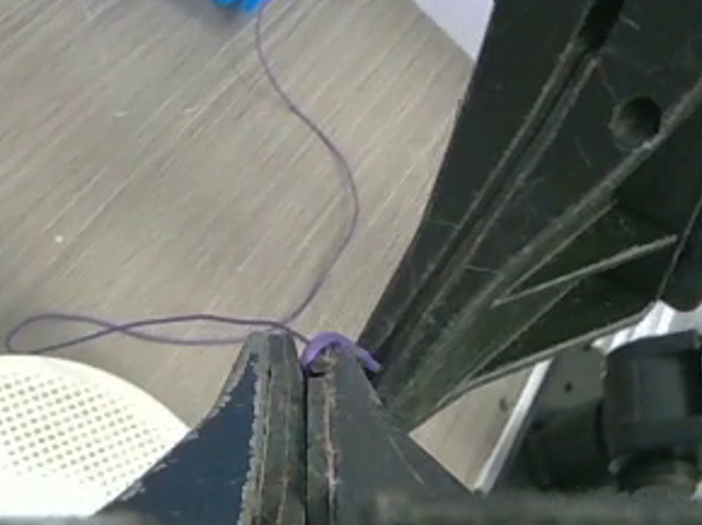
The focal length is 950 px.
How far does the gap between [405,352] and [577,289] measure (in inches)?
2.02

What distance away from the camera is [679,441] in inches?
20.40

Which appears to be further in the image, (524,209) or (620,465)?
(620,465)

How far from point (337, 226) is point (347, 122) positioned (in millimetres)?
87

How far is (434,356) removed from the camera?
184mm

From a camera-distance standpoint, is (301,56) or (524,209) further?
(301,56)

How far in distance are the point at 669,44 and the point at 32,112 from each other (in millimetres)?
448

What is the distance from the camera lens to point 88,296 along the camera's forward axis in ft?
1.690

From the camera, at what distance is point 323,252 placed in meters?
0.613

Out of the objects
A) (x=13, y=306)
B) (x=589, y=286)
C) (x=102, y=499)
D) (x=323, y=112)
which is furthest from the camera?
(x=323, y=112)

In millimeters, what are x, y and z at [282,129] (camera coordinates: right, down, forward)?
(-47, -89, 636)

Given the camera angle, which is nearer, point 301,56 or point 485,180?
point 485,180

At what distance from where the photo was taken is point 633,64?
0.169m

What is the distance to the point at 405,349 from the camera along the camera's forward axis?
0.604 ft

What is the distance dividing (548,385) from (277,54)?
29.7 centimetres

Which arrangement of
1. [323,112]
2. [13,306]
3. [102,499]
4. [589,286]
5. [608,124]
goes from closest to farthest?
[608,124], [589,286], [102,499], [13,306], [323,112]

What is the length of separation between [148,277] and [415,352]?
1.242ft

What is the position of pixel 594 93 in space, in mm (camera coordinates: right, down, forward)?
(44, -31, 173)

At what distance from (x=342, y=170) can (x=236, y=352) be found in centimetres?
16.3

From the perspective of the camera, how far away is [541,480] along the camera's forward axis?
614 mm

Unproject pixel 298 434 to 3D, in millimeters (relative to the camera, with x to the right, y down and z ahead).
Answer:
(-6, 18, 102)

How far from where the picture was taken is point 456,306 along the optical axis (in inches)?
7.17

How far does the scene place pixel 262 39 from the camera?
658 millimetres
